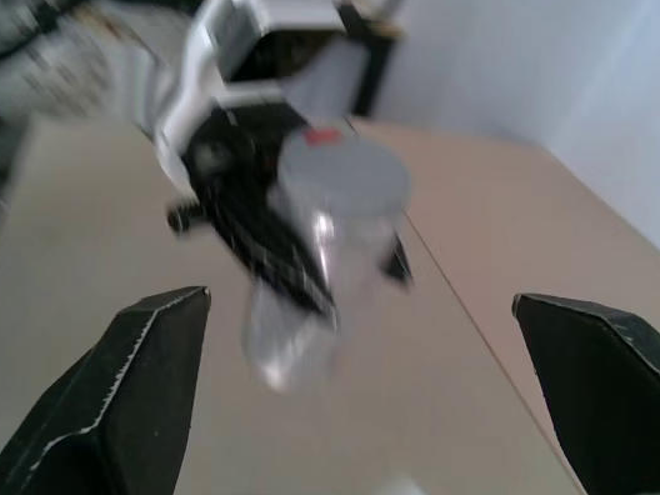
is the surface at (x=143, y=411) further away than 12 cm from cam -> no
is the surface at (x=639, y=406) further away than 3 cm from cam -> yes
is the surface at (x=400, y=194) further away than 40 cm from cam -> no
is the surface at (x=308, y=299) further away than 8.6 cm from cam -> yes
